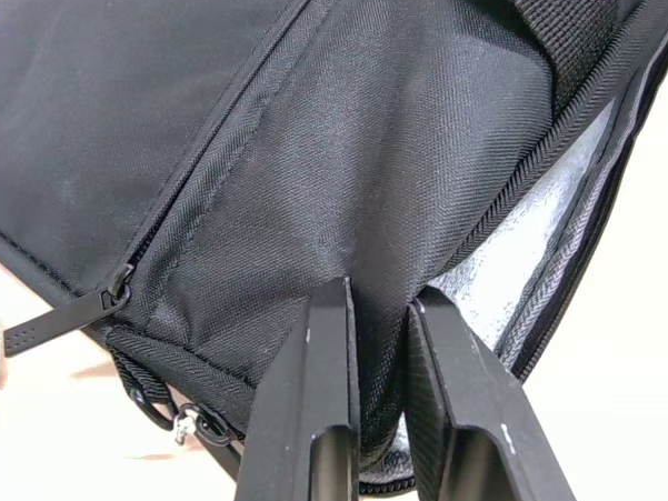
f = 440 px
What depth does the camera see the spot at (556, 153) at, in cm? 9.8
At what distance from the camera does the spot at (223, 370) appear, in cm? 10.3
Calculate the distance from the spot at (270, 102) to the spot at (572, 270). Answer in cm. 8.9
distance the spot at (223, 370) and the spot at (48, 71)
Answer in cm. 14.6
